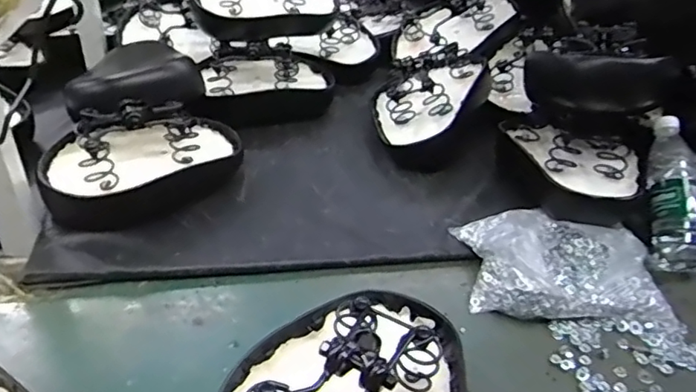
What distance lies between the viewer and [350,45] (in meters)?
1.22

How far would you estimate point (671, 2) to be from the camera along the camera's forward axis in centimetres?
81.8

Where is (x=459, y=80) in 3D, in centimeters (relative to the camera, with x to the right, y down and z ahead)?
(19.9, -20.7, 101.2)

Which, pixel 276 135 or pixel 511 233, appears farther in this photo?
pixel 276 135

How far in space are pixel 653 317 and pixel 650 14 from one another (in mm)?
441

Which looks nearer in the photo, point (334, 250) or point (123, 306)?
point (123, 306)

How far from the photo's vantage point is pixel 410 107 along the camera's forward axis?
953 millimetres

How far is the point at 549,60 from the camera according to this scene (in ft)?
2.52

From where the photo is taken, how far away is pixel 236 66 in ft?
3.64

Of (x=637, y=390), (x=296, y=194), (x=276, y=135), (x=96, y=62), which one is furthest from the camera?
(x=96, y=62)

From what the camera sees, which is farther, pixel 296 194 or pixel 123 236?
pixel 296 194

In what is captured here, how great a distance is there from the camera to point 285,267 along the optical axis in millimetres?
752

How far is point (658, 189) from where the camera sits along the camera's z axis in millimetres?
789

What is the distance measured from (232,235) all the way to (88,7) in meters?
0.63

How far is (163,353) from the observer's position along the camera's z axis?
641 millimetres

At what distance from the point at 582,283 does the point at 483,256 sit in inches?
4.90

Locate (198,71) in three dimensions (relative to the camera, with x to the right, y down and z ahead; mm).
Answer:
(-251, -209, 939)

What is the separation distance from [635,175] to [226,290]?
0.58m

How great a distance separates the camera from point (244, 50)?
40.36 inches

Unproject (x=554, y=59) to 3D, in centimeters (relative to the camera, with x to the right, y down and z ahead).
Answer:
(27.7, -18.3, 76.1)

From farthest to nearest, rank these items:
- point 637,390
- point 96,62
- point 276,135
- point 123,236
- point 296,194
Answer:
1. point 96,62
2. point 276,135
3. point 296,194
4. point 123,236
5. point 637,390

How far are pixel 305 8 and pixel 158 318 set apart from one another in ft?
2.17

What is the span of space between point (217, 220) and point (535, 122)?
1.866 ft
